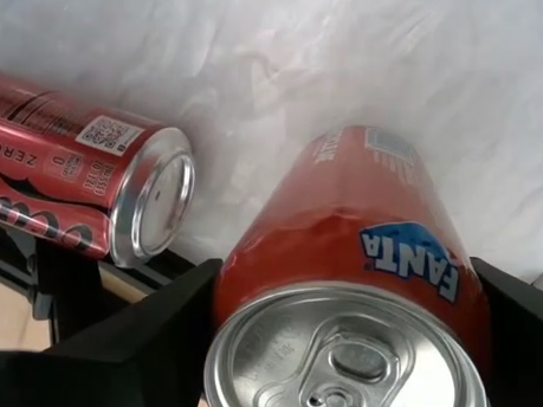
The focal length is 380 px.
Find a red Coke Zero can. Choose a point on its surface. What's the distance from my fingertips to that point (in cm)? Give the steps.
Where the fingertips would meet: pixel (329, 275), depth: about 11.0 cm
Red Coke Zero can: pixel (43, 146), depth: about 14.5 cm
Ahead = object depth - fingertip depth = 14.5 - 11.0 = 3.5 cm
Right of the fingertips: about -10.6 cm
Down from the fingertips: about -4.3 cm
Distance = sqrt(ahead^2 + right^2 + down^2) = sqrt(3.5^2 + (-10.6)^2 + (-4.3)^2) = 12.0 cm
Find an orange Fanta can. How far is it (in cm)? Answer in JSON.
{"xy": [362, 239], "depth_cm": 6.9}
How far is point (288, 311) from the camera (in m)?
0.067
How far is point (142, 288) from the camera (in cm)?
21.3
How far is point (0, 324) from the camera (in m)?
0.279
